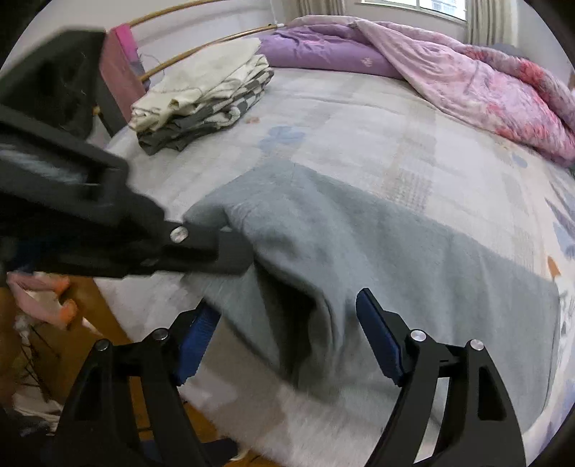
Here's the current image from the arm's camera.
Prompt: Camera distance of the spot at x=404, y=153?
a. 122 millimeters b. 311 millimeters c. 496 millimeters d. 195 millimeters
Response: b. 311 millimeters

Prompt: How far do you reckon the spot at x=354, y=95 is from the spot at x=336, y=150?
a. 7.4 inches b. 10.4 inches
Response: b. 10.4 inches

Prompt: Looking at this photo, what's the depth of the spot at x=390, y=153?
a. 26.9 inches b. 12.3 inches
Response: b. 12.3 inches

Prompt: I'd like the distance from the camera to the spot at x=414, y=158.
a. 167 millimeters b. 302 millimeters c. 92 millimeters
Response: b. 302 millimeters

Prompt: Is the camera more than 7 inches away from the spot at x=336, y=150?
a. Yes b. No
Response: a. Yes

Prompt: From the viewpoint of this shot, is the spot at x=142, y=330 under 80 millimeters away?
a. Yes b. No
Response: b. No

